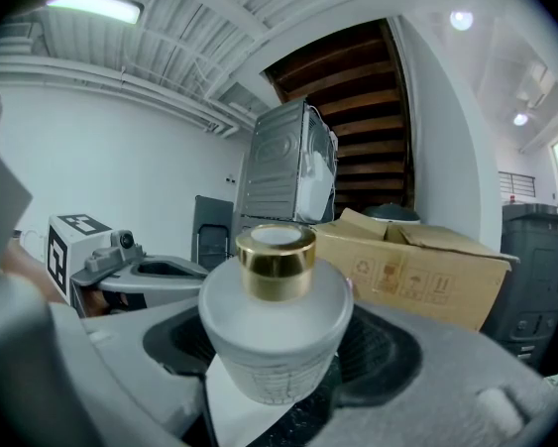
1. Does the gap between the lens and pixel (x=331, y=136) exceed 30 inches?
Yep.
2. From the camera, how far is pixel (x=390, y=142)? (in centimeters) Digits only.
138.6
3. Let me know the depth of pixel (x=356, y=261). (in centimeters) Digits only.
33.8
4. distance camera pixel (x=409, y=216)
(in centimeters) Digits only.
95.8
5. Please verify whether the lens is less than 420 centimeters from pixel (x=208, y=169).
Yep.
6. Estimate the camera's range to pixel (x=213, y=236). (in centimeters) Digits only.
221.2
